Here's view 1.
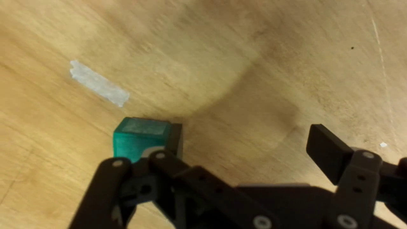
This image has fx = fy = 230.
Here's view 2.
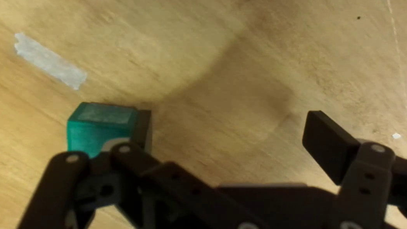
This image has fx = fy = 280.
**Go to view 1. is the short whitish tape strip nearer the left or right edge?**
Left.

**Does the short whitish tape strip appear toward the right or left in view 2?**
Left.

